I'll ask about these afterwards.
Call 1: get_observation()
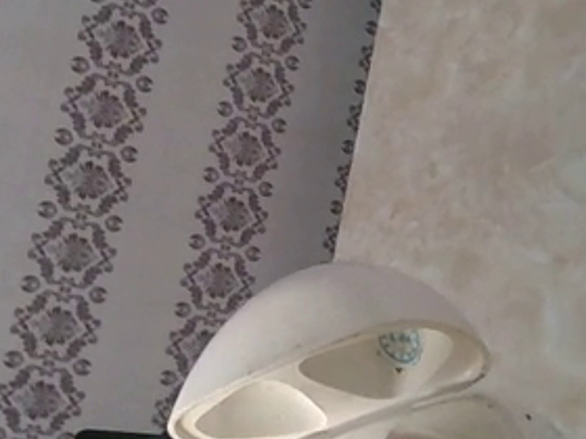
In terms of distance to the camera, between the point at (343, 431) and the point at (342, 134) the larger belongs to the point at (342, 134).
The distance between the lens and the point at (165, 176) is 28 inches.
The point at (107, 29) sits 26 inches from the camera.
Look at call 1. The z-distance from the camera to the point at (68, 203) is 26 inches.
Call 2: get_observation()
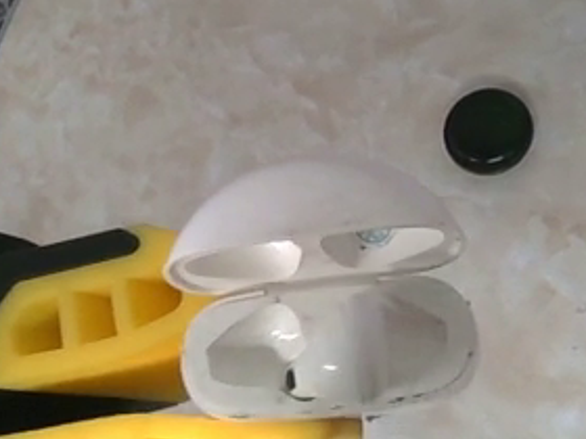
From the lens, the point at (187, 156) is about 22 inches away.
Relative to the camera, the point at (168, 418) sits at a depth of 6 inches.
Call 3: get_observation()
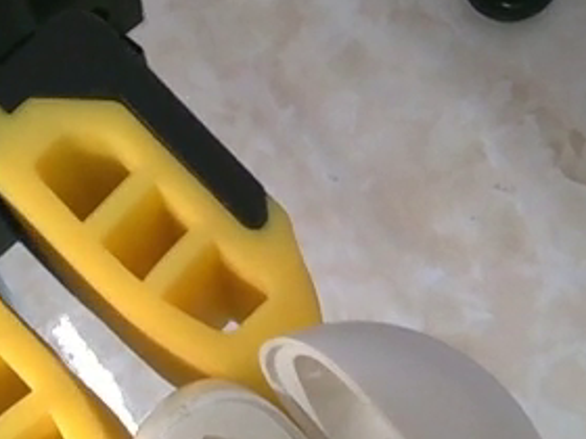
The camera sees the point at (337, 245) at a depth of 16 inches.
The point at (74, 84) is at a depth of 4 inches.
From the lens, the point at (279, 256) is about 4 inches away.
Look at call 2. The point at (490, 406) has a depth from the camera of 17 inches.
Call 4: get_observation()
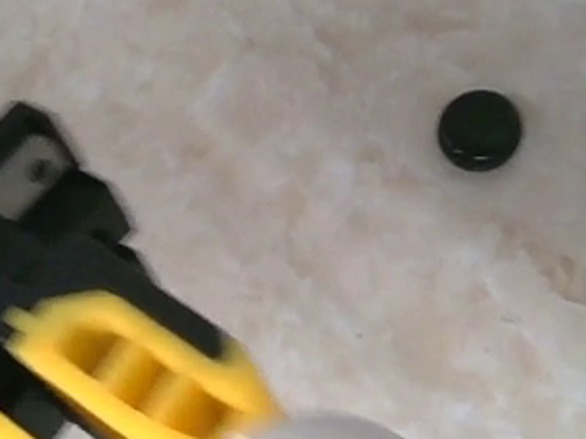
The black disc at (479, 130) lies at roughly 18 inches from the camera.
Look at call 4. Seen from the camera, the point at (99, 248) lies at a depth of 6 inches.
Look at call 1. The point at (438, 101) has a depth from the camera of 25 inches.
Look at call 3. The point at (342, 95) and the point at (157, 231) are 13 inches apart.
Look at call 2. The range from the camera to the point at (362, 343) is 5 inches.
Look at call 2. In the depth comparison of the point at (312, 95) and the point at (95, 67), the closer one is the point at (312, 95).
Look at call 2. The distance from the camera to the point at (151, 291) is 6 inches.
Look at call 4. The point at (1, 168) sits 7 inches from the camera.
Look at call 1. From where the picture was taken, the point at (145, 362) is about 28 inches away.
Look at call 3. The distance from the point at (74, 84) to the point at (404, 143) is 13 inches.
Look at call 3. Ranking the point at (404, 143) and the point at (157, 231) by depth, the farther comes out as the point at (404, 143).
